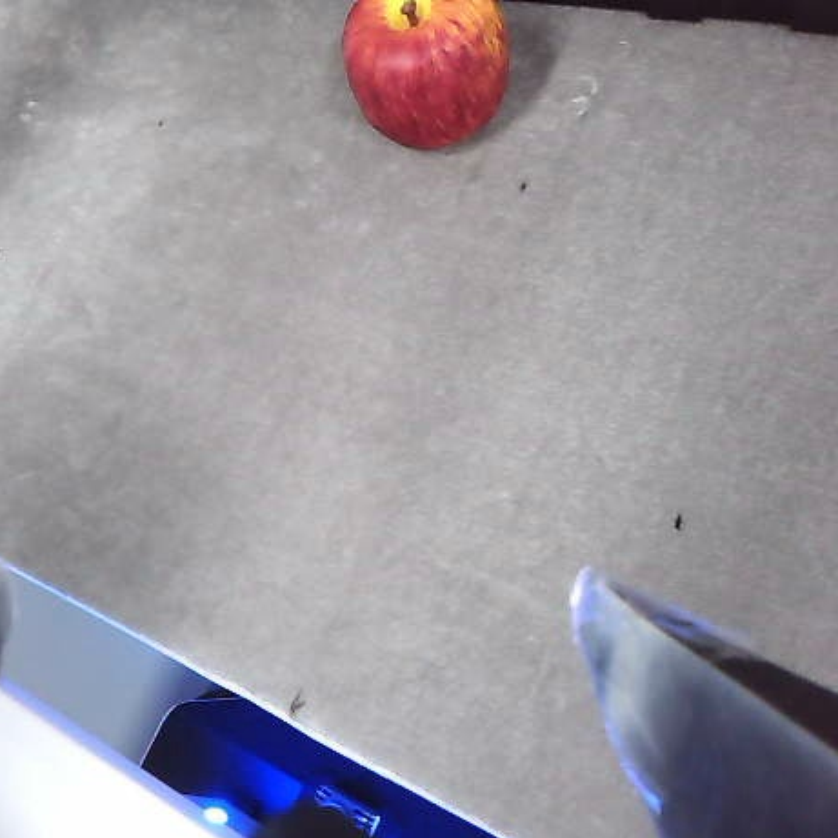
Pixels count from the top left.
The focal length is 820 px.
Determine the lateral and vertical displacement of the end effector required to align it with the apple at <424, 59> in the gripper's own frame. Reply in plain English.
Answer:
To line the gripper up with the apple at <424, 59> in its own frame, it should move 5.2cm right and 9.4cm up.
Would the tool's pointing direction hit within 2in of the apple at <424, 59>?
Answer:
nope
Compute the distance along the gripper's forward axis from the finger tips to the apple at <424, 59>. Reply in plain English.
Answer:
The forward offset of the apple at <424, 59> from the gripper's fingertips along the tool axis is 25.9cm.
